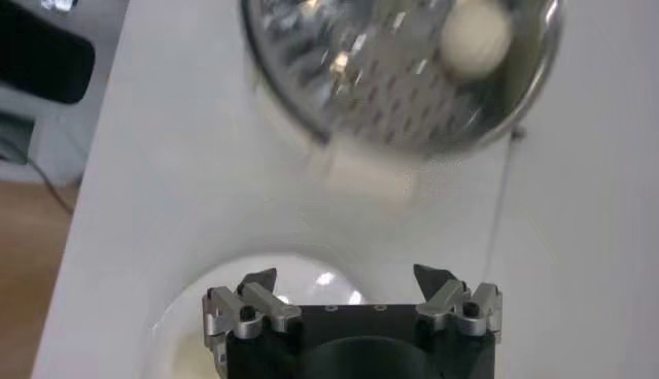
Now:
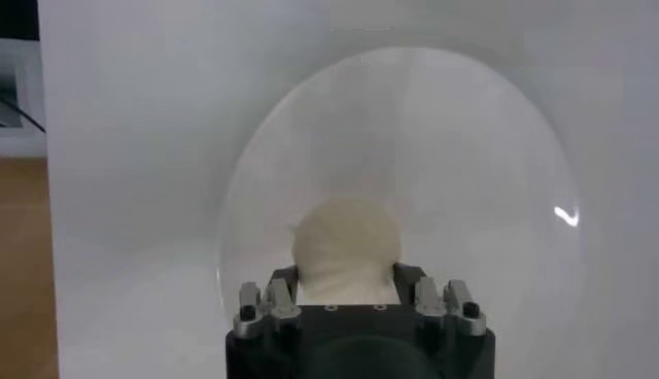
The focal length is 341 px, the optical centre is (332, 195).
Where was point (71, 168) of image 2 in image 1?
[70, 283]
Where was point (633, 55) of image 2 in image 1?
[444, 263]
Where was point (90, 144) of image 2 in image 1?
[85, 271]
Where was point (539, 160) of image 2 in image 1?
hidden
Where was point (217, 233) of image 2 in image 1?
[148, 335]
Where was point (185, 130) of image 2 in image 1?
[145, 271]
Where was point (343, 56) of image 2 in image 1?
[253, 241]
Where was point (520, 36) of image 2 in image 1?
[371, 243]
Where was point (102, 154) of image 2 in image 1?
[91, 278]
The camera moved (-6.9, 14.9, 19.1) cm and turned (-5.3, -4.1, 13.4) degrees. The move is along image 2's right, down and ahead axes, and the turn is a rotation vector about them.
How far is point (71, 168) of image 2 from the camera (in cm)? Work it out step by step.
Match in image 1: (70, 283)
Lens distortion: small
Without the rotation = (70, 283) rotated by (5.3, 4.1, -13.4) degrees = (134, 298)
Disparity in y = 298 - 168 = 130 px
Pixels from centre = 298 - 195 = 103 px
Depth = (focal length * move down - pixels from centre * move ahead) / disparity = (341 * 14.9 - 103 * 19.1) / 130 = (5080.9 - 1967.3) / 130 = 3113.6 / 130 = 24.0 cm
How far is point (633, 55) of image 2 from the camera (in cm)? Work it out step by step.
Match in image 1: (444, 263)
Lens distortion: small
Without the rotation = (444, 263) rotated by (5.3, 4.1, -13.4) degrees = (480, 201)
Disparity in x = 480 - 633 = -153 px
Pixels from centre = 480 - 332 = 148 px
Depth = (focal length * move right - pixels from centre * move ahead) / disparity = (341 * (-6.9) - 148 * 19.1) / (-153) = (-2352.9 - 2826.8) / (-153) = -5179.7 / (-153) = 33.9 cm
